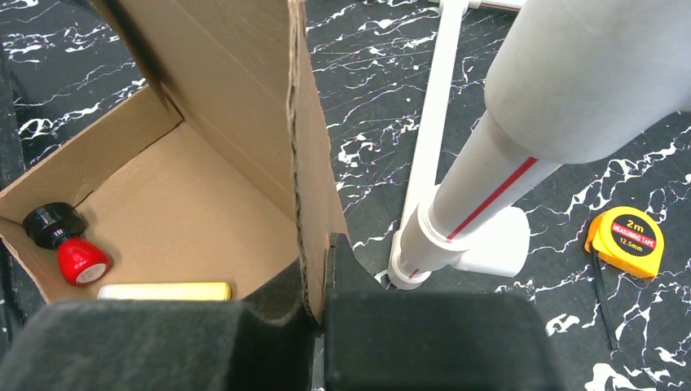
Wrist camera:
[request] The point at <453, 186> vs the point at <433, 168>: is the first one farther from the camera? (Y/N)
[reply] N
[request] Need depth of the point at <410, 111> from the camera. [cm] Just the number.
[reply] 39.8
[request] ok so the point at <638, 308> and the point at <31, 146>, which one is further away from the camera in this shot
[reply] point at <31, 146>
[request] What is the depth value of the point at <417, 166> in cm? Just the number.
[reply] 34.8
